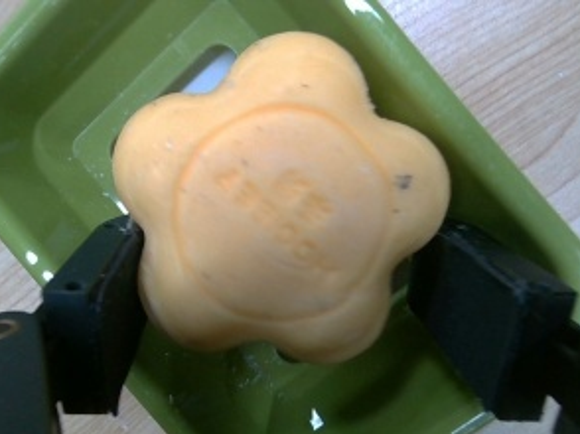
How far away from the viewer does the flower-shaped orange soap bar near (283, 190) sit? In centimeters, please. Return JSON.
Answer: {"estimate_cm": 6.2}
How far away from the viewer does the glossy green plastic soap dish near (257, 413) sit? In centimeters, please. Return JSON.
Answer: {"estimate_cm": 12.2}
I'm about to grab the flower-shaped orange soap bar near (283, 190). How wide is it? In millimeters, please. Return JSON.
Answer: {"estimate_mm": 52}
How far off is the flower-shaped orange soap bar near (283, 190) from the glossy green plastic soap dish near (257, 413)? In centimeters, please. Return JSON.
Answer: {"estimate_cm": 8.3}
